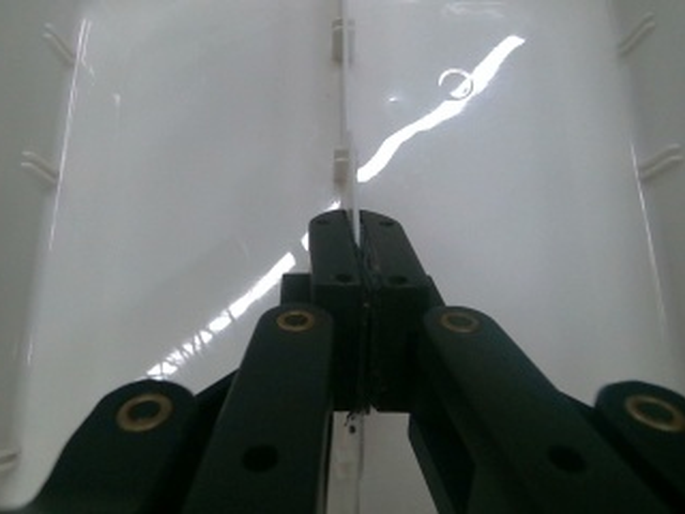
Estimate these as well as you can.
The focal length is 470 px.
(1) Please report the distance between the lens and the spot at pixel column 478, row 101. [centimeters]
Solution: About 18.5 cm.
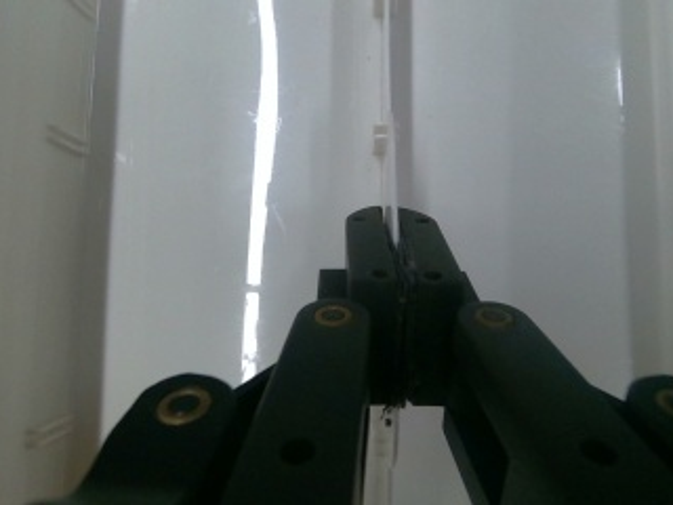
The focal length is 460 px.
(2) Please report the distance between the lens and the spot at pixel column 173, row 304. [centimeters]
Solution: About 18.6 cm.
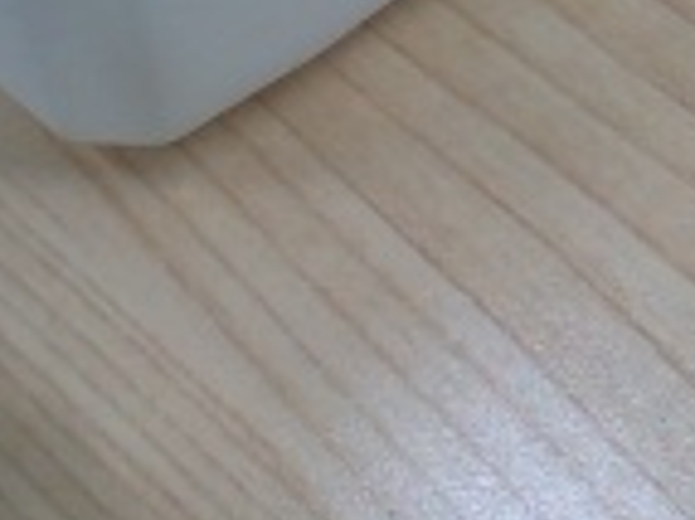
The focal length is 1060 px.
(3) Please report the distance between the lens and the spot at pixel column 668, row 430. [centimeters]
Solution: About 10.3 cm.
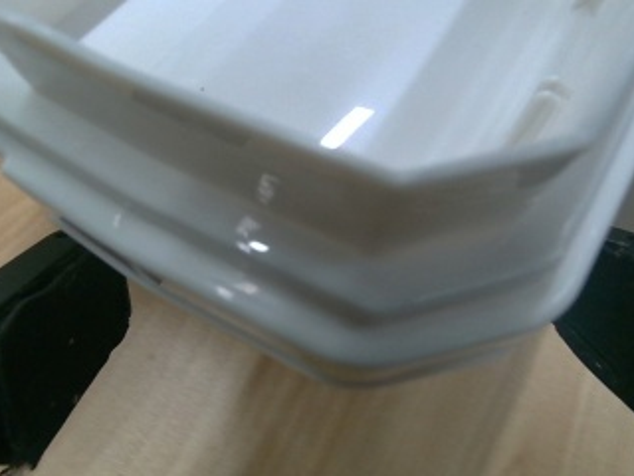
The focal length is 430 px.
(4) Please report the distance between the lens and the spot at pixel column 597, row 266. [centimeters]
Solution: About 7.5 cm.
